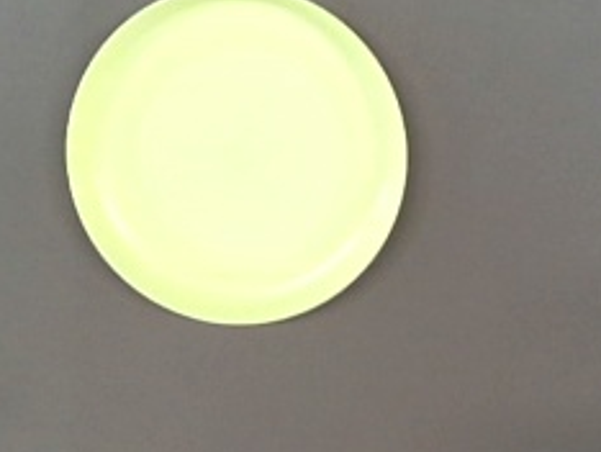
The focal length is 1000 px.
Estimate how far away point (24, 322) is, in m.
0.586
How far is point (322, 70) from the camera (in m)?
0.540
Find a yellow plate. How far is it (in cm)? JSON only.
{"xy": [235, 129], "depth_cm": 55.0}
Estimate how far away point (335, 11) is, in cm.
53.3
